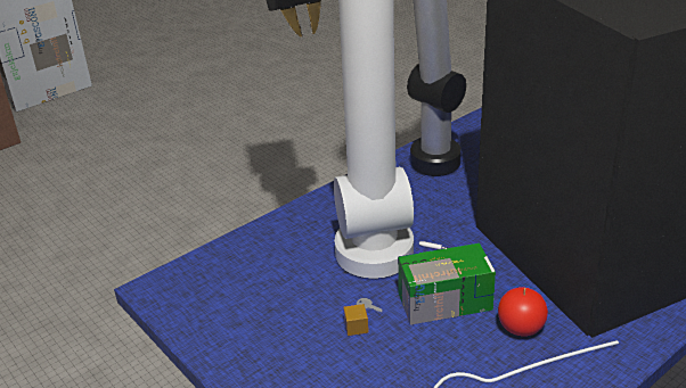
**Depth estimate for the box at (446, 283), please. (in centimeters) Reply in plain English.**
109.0 centimetres, roughly.

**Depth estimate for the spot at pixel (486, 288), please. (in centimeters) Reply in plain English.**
110.9 centimetres, roughly.

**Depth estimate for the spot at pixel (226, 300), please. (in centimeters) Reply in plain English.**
118.0 centimetres, roughly.

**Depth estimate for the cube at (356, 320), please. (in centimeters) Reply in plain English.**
109.4 centimetres, roughly.

